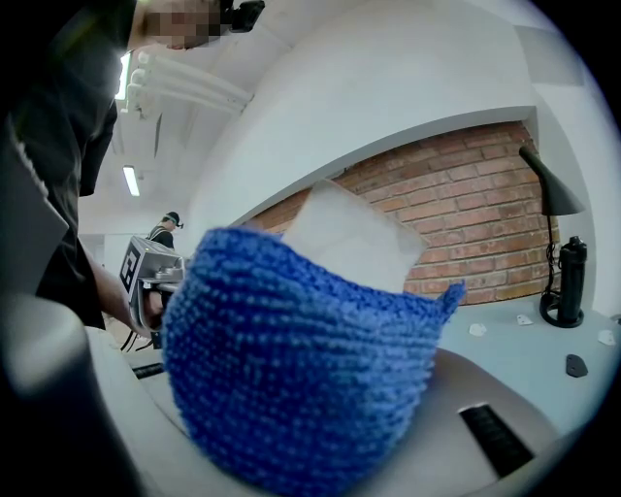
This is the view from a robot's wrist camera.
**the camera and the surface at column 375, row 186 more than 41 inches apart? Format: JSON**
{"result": false}

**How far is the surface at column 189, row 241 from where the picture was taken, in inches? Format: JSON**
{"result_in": 109.2}

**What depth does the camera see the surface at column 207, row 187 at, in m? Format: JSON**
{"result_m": 1.957}

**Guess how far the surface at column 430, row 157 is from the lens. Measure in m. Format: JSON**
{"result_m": 0.441}

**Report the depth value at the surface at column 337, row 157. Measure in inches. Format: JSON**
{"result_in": 22.8}

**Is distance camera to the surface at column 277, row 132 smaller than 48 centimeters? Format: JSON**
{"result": false}

